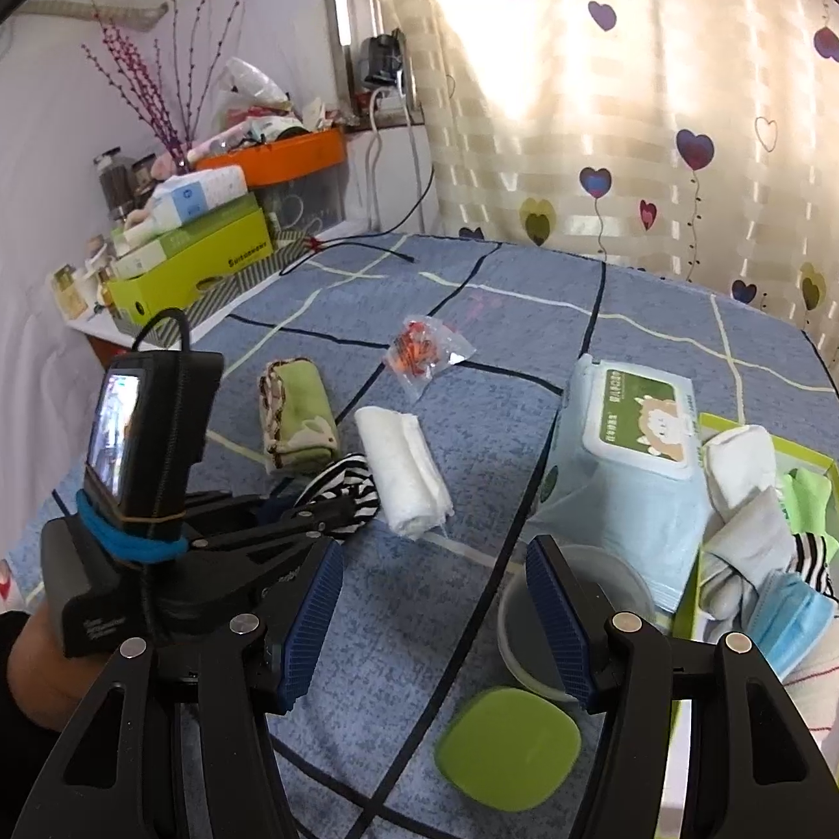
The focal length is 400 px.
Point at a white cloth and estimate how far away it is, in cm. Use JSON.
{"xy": [413, 493], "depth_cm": 23.4}
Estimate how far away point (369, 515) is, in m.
0.247
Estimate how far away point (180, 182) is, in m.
0.422
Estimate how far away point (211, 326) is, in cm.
48.0
